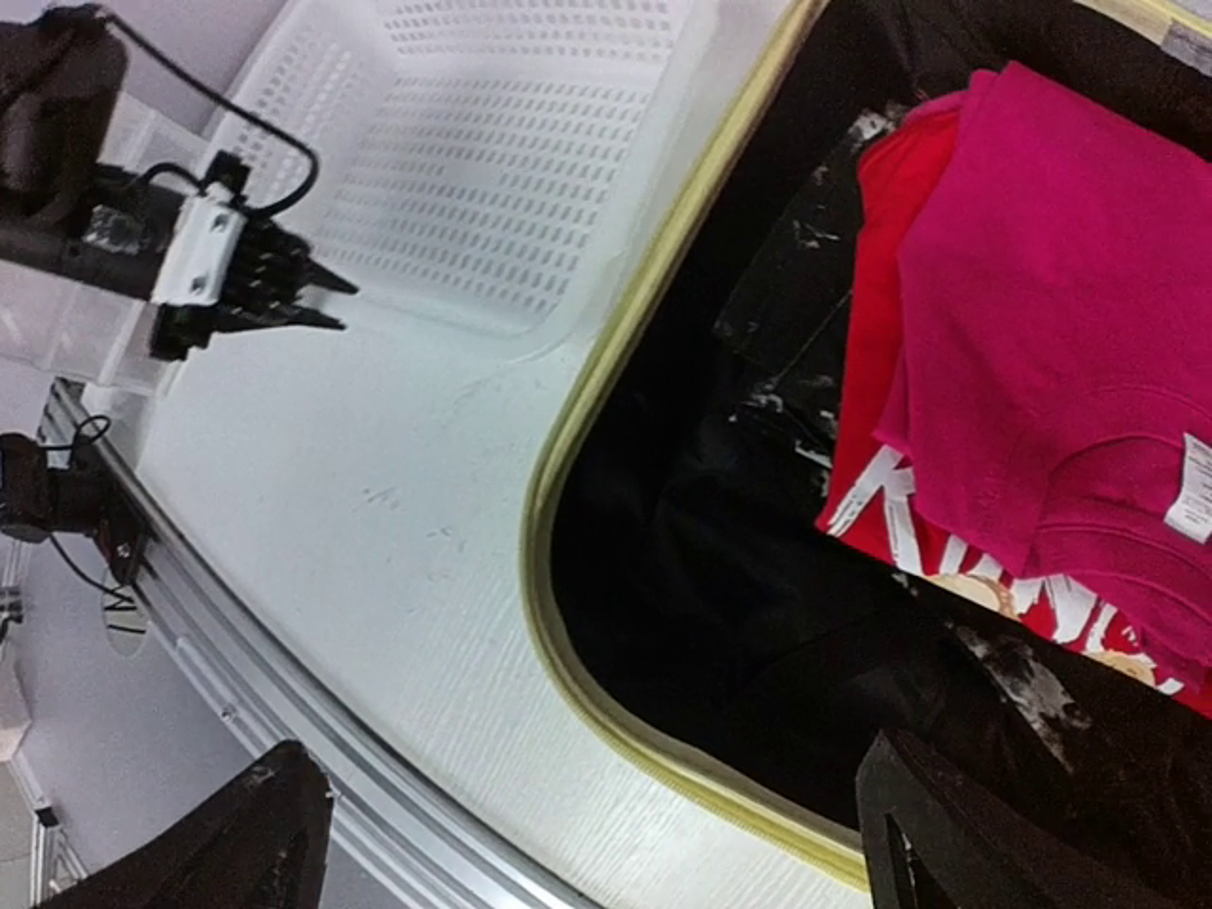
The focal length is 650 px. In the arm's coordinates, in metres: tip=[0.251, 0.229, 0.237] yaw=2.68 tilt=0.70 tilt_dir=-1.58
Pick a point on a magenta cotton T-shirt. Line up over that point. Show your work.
Magenta cotton T-shirt: pixel (1053, 392)
Where the gripper would land: (754, 633)
Error right in the image ≈ 0.131 m
Error up in the image ≈ 0.091 m
Image right, in the arm's axes = (cos(yaw), sin(yaw)) = (cos(2.68), sin(2.68)) = (-0.895, 0.445)
Image up, in the arm's axes = (-sin(yaw), cos(yaw)) = (-0.445, -0.895)
Move = error right · image right + error up · image up = 0.131 · (-0.895, 0.445) + 0.091 · (-0.445, -0.895) = (-0.158, -0.023) m
New position = tip + move = (0.251, 0.229) + (-0.158, -0.023) = (0.093, 0.206) m
Length of the move = √((-0.158)² + (-0.023)²) = 0.160 m
Already lined up (within 0.02 m)? 0.160 ≥ 0.02, so no
